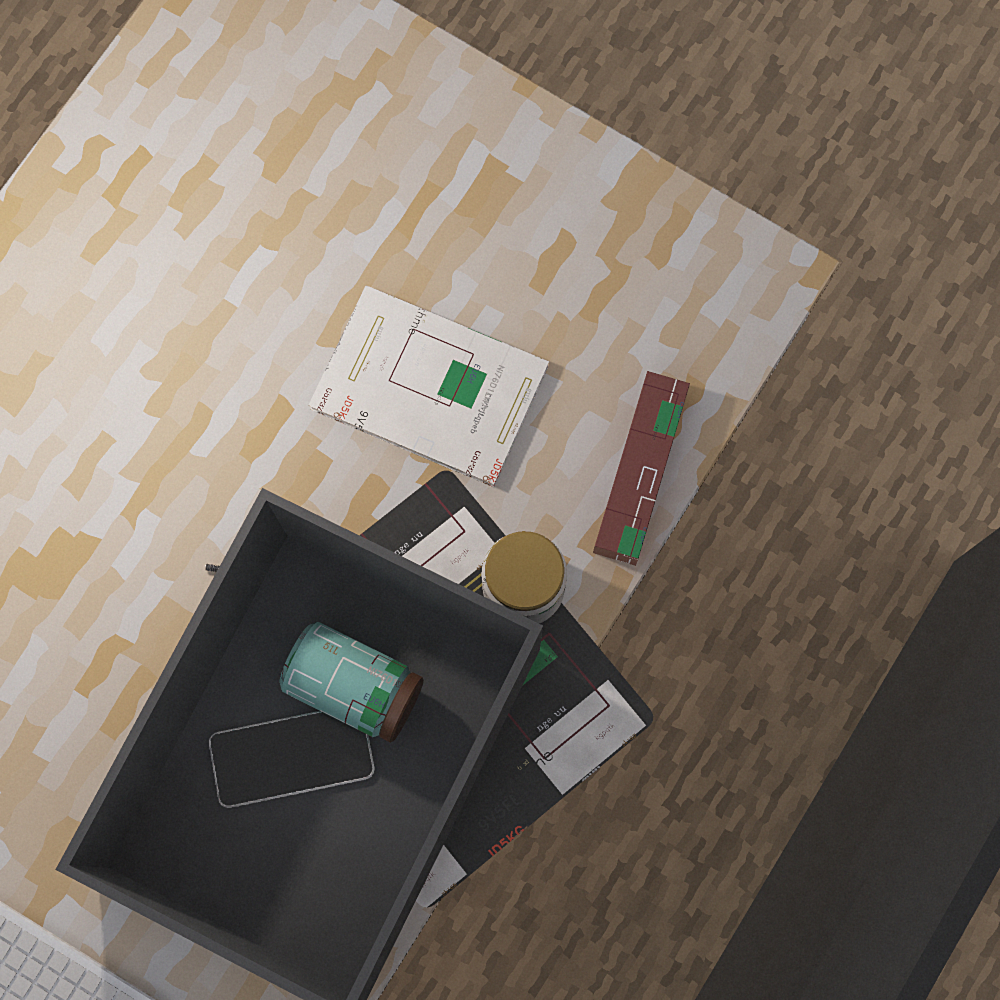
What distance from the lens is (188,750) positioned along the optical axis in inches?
69.83

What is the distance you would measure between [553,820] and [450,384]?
2.983 ft

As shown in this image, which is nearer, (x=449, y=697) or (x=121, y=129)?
(x=449, y=697)

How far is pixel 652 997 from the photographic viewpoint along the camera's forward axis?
2.470 meters

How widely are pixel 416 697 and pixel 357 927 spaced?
23.6 centimetres

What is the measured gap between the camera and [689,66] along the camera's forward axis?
2.791 m

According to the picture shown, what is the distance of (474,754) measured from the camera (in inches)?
63.24

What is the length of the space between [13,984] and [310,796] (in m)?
0.341

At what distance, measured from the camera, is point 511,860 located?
2.513 m

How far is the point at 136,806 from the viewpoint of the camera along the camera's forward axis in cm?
173.6

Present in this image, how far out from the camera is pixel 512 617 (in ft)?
5.363

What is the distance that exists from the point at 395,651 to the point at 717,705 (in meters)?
0.891

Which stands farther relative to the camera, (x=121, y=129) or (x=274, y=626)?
(x=121, y=129)

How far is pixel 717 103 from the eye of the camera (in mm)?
2776

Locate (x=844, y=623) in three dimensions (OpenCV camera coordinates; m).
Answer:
(0.514, 0.184, 2.589)

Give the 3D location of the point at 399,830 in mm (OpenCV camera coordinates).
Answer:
(-102, 334, 1755)

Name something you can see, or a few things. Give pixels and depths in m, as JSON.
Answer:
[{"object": "box", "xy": [641, 468], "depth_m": 1.804}, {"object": "jar", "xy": [525, 575], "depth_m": 1.717}]

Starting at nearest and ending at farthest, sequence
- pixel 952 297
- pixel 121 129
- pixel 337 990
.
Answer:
pixel 337 990, pixel 121 129, pixel 952 297
